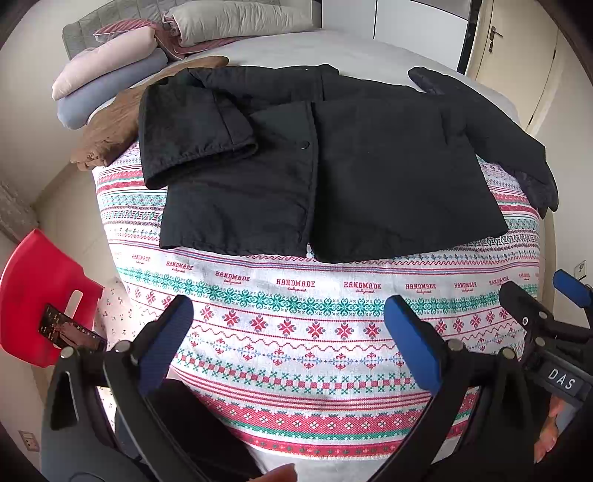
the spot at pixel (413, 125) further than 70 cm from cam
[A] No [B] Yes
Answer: [A] No
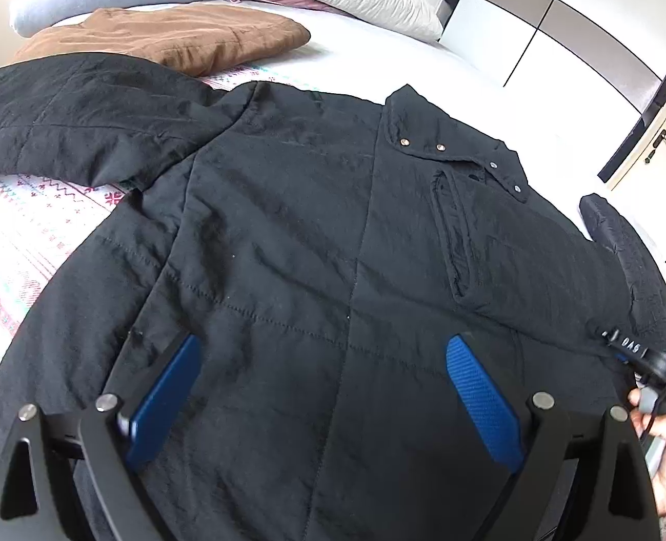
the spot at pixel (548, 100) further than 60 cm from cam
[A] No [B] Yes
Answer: [B] Yes
